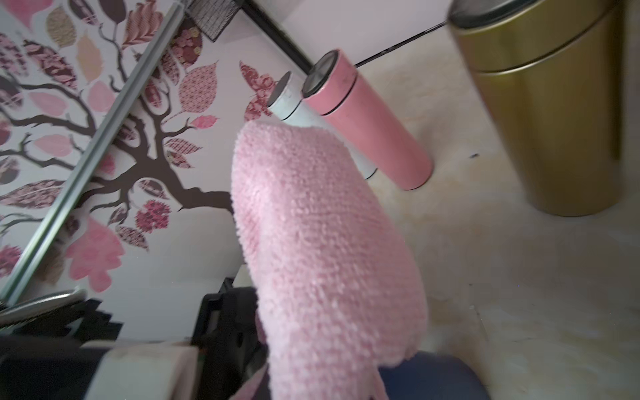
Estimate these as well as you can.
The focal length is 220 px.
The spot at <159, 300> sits 64.1 centimetres from the camera.
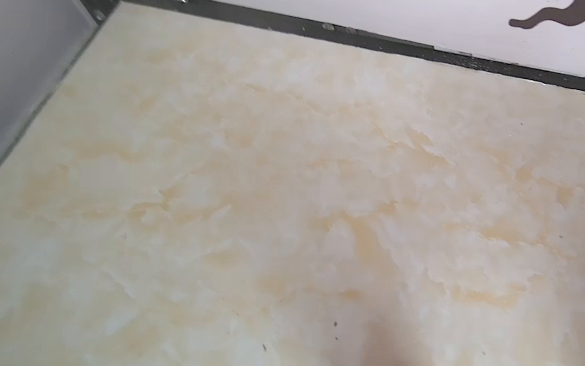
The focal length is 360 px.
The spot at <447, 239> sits 26.9 centimetres from the camera.
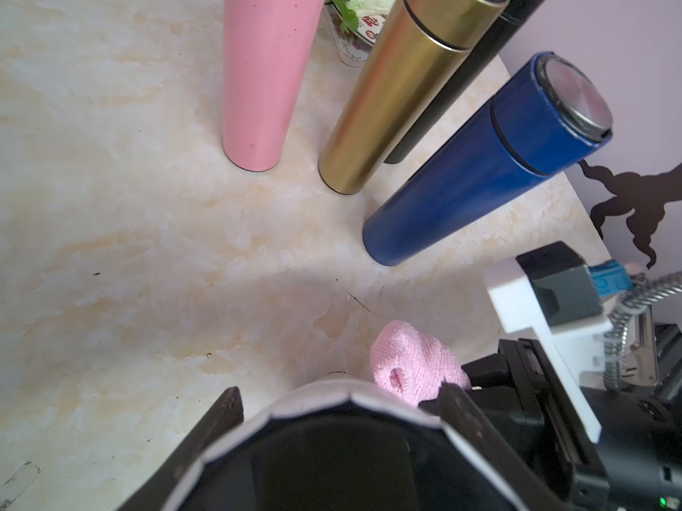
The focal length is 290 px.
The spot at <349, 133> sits 27.7 centimetres from the camera.
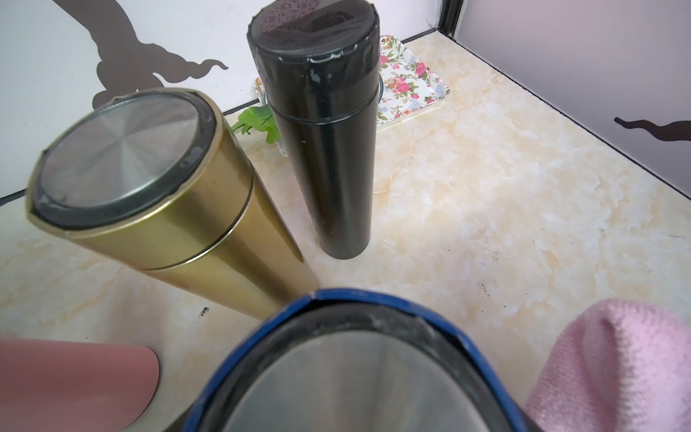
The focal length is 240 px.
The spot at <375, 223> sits 30.9 centimetres from the camera.
